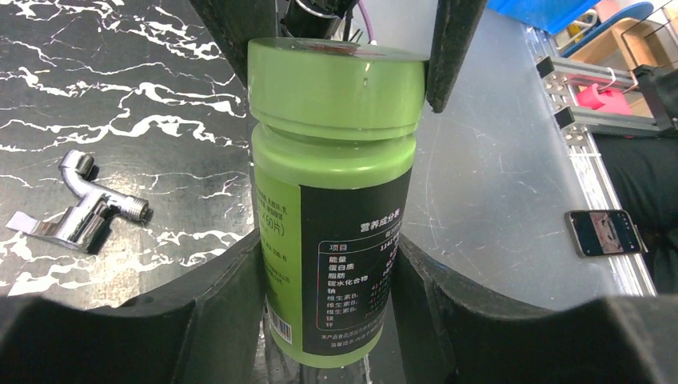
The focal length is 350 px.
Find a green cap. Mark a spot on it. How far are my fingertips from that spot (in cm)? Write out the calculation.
Where the fingertips would meet: pixel (327, 236), depth ≈ 14.9 cm
Green cap: pixel (335, 90), depth ≈ 7.6 cm
Ahead = object depth − fingertip depth = 7.6 − 14.9 = -7.3 cm
Right of the fingertips ≈ 0.3 cm
Down from the fingertips ≈ -4.1 cm
Total distance = √(ahead² + right² + down²) = √((-7.3)² + 0.3² + (-4.1)²) = 8.4 cm
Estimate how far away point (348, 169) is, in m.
0.085
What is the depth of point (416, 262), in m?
0.104
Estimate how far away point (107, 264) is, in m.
0.296
